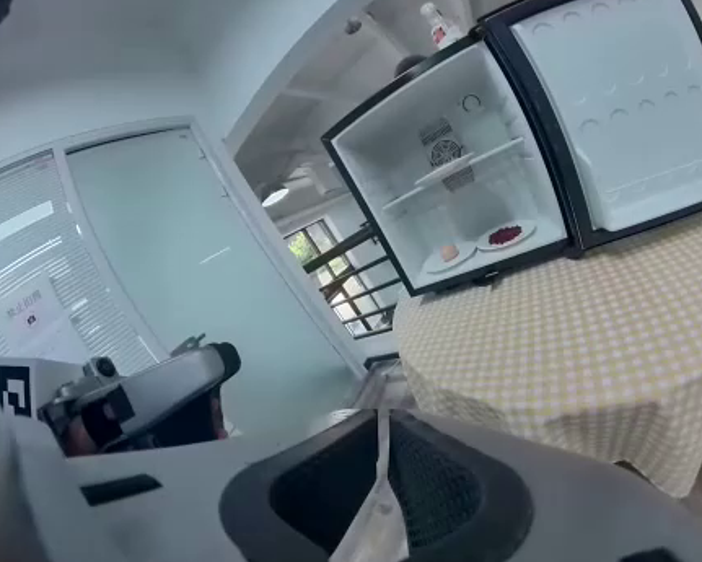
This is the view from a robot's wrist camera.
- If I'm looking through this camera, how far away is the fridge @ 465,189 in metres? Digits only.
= 0.6
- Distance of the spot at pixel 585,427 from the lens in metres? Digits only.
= 0.2
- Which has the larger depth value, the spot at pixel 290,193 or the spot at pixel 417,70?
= spot at pixel 290,193
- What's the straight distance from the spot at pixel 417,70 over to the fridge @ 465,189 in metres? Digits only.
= 0.4
